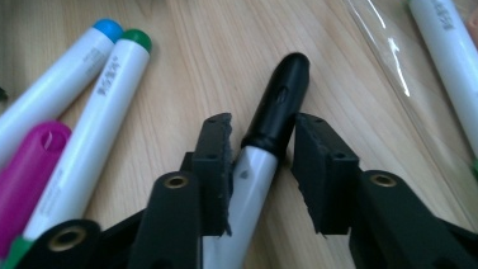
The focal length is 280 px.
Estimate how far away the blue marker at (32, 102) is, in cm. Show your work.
Physical size ≈ 1.4 cm
Edge pixels: (23, 93), (49, 118)
Size in the image = √((49 − 23)² + (118 − 93)²) = 36 px
Distance from the camera = focal length × physical size ÷ size in the image = 280 × 1.4 ÷ 36 = 10.9 cm
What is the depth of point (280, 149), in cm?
9.0
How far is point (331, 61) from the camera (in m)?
0.131
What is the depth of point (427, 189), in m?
0.106
